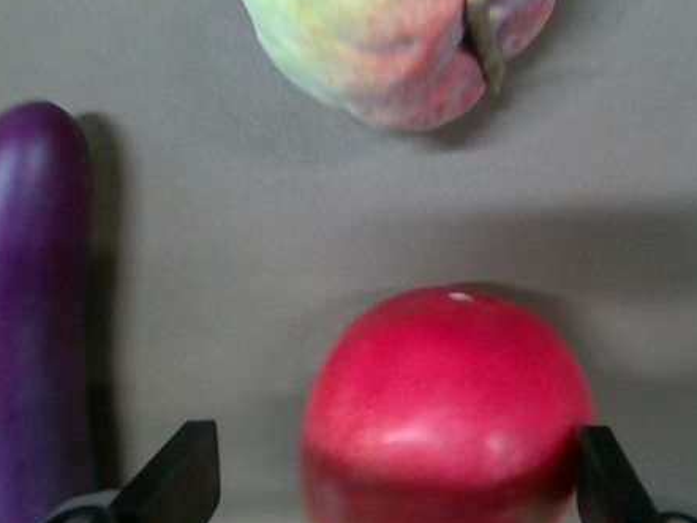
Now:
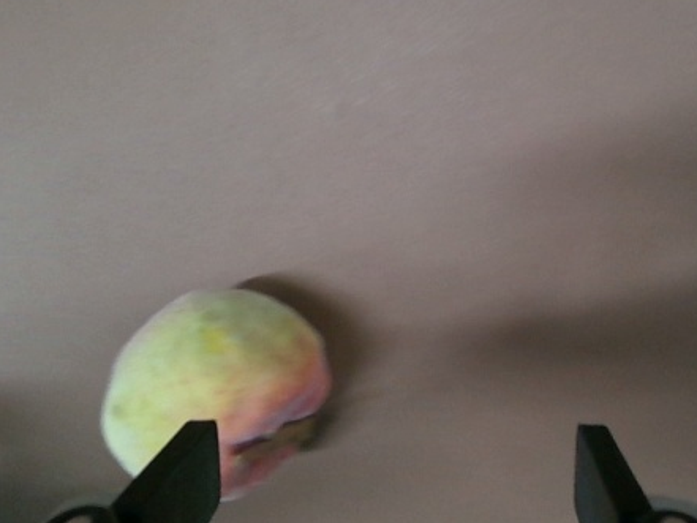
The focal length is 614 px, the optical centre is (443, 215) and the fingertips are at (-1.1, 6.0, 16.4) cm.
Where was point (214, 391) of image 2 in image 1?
out of view
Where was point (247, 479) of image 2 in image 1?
[430, 93]
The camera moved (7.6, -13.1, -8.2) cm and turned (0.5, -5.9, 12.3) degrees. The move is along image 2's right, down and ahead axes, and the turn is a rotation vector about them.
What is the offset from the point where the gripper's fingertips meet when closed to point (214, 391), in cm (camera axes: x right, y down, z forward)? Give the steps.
Same point in image 1: out of view, so can't triangulate
Estimated depth ≈ 19.9 cm
Right of the camera = (x − centre x) × depth / focal length = (214 − 443) × 19.9 / 614 = -7.4 cm
Down from the camera = (y − centre y) × depth / focal length = (391 − 215) × 19.9 / 614 = 5.7 cm
From the fingertips = (right, down, depth) − fingertips = (-7.4, 5.7, 19.9) − (-1.1, 6.0, 16.4) = (-6.3, -0.3, 3.5) cm
Would closing now pinch that exact spot? no
